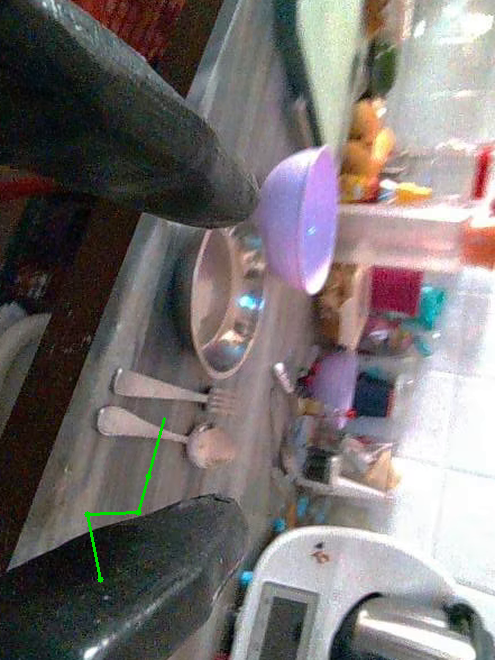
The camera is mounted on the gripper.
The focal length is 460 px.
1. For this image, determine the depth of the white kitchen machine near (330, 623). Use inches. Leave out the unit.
24.9
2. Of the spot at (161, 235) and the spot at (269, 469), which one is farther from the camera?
spot at (269, 469)
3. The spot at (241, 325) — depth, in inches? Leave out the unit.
16.7
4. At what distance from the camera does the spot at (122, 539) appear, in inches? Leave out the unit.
3.2
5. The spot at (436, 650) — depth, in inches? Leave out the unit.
22.5
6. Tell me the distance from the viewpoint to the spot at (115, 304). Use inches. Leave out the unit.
12.3
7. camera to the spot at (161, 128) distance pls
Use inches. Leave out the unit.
2.5
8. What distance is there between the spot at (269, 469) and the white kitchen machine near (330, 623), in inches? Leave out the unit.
9.0
